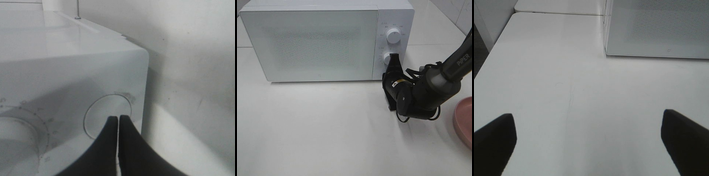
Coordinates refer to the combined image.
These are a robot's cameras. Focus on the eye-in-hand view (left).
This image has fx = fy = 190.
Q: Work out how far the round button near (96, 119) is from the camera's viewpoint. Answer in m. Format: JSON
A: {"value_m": 0.131}
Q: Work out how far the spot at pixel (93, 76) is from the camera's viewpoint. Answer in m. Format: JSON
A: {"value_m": 0.118}
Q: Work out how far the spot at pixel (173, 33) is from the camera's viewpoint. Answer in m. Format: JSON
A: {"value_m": 0.125}
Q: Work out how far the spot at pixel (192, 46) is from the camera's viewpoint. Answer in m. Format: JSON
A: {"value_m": 0.111}
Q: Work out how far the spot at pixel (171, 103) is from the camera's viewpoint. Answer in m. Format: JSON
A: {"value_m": 0.136}
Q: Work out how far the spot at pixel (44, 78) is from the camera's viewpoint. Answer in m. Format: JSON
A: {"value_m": 0.105}
